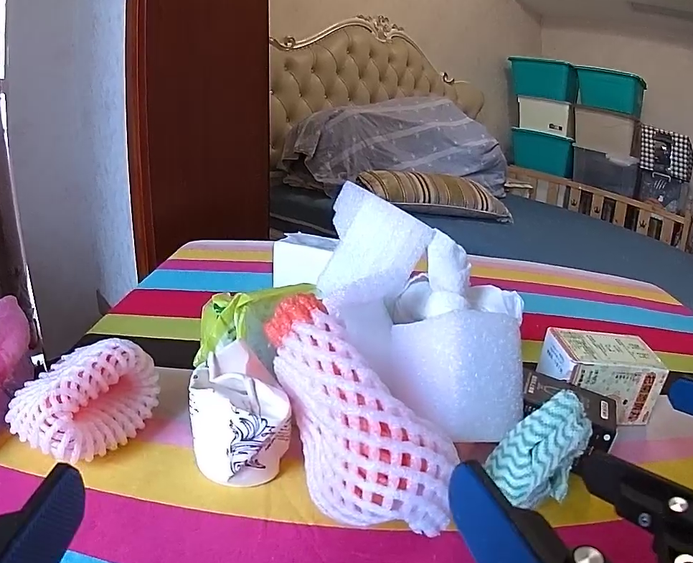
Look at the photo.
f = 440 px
I need the actual distance from the table located at 198,561 to the surface at 305,141, not the on-screen one. Report lengths in m. Leave out the unit.
Answer: 1.841
Now find how far the surface at 136,299 is from the surface at 582,338. Report lengths in m. Leave out the unit.
Answer: 0.422
The table located at 198,561 or the surface at 136,299: which one is nearer the camera?
Answer: table located at 198,561
What's the range from the camera to the surface at 305,141, in m? Leave out the unit.
Answer: 1.848
Which one's further back, the surface at 589,95 or the surface at 163,221?
Answer: surface at 589,95
checking depth order, the surface at 402,461 or the surface at 582,338 nearer the camera?
Answer: surface at 402,461
How far is the surface at 589,95 to the surface at 31,479, in m? Leave out the unit.
Answer: 3.817
